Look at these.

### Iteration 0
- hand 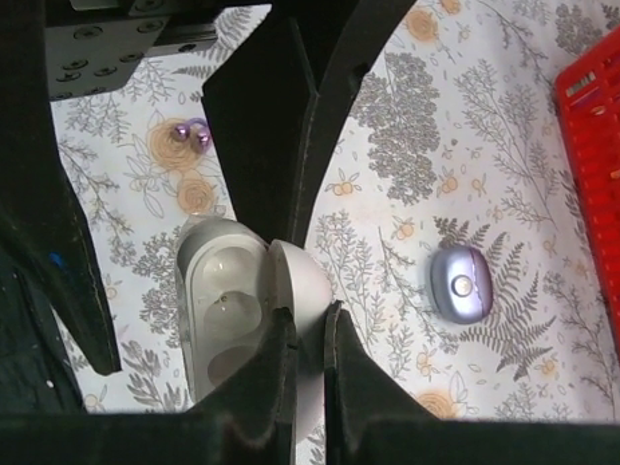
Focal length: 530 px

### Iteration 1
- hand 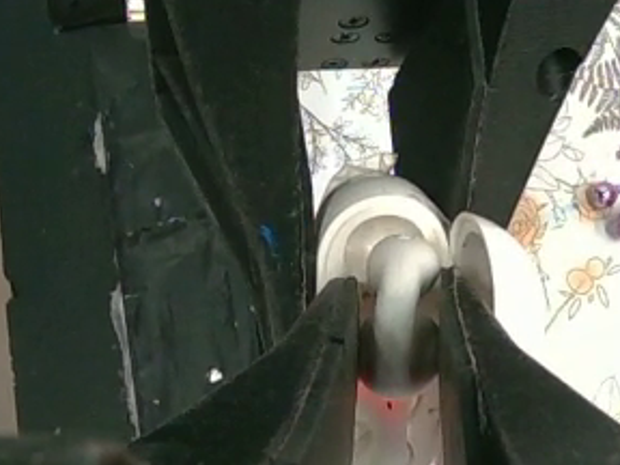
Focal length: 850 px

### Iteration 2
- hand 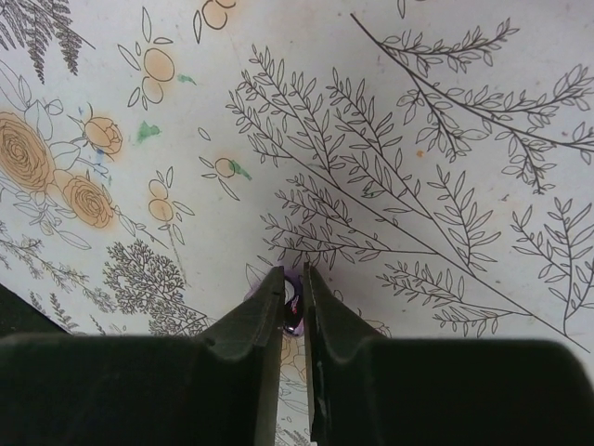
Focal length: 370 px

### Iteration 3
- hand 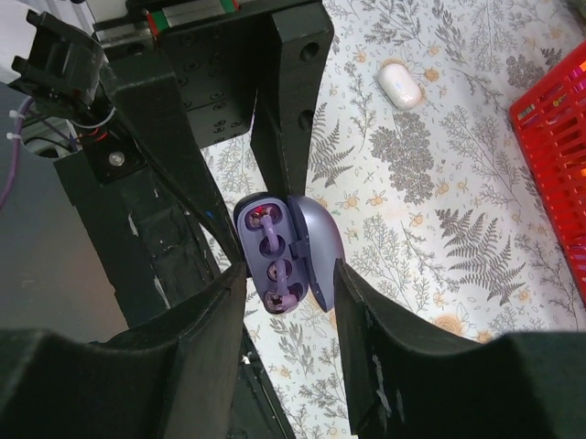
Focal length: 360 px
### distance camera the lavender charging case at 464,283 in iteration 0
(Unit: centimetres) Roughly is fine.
41

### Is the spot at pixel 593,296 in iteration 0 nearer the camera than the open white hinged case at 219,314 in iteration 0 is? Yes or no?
no

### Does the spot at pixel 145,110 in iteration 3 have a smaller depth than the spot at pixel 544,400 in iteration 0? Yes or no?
yes

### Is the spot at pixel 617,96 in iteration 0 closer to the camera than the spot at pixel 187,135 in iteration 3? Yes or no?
no

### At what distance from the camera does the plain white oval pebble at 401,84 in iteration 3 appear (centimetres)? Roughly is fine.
48

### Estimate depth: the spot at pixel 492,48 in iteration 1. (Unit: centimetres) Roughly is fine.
14

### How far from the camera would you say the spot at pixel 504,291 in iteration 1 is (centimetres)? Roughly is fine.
14

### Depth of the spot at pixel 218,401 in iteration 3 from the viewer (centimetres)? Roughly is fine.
9

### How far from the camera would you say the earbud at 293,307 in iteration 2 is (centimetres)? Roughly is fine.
16

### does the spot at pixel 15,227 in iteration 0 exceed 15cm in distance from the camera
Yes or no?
no

